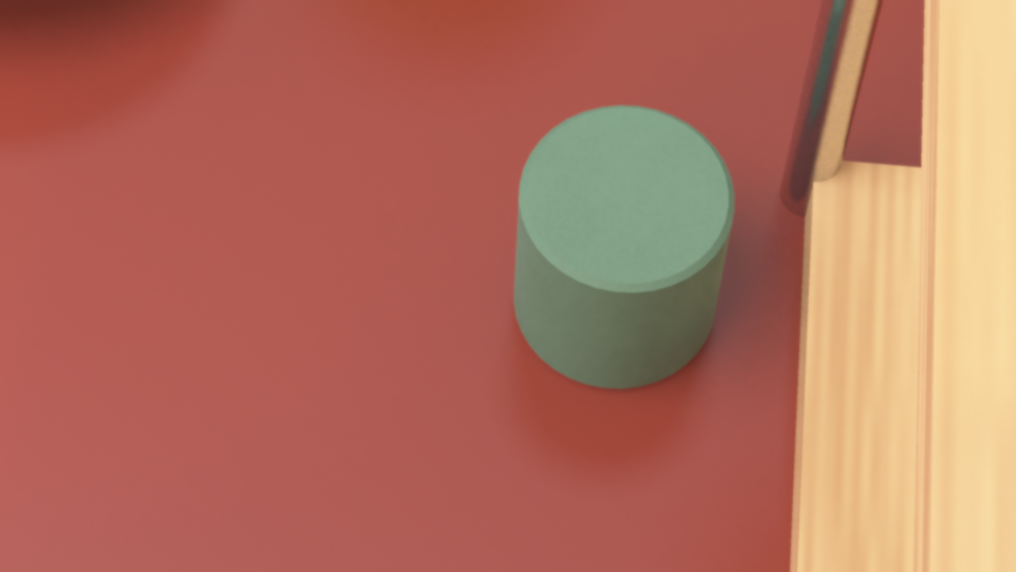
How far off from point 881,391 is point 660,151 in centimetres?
6.0

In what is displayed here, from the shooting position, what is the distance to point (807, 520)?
49.3 centimetres

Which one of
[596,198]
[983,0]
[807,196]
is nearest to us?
[983,0]

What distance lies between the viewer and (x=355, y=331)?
0.524 m

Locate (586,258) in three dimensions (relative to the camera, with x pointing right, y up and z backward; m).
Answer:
(0.014, 0.005, -0.486)

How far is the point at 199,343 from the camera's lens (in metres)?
0.522

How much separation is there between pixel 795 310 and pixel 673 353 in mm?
30

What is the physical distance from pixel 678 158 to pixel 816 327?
0.043 m

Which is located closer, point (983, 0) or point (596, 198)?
point (983, 0)

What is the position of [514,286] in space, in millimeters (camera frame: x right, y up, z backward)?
(1, 0, -520)

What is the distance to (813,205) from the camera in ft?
1.718

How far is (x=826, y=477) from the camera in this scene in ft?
1.631

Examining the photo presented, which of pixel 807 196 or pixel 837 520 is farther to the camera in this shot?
pixel 807 196

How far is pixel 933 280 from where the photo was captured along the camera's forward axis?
13.45 inches

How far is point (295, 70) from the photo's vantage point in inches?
21.70

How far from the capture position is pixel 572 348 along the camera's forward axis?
508mm

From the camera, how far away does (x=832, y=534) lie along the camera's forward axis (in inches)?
19.37

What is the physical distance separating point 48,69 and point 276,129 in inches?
1.87

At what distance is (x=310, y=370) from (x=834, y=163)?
0.347 feet

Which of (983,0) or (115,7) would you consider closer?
(983,0)

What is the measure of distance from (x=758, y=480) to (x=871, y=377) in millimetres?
28

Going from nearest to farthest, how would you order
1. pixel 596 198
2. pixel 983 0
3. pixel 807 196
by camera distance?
pixel 983 0, pixel 596 198, pixel 807 196

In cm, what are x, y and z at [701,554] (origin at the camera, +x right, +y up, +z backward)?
(3.5, -4.9, -50.4)
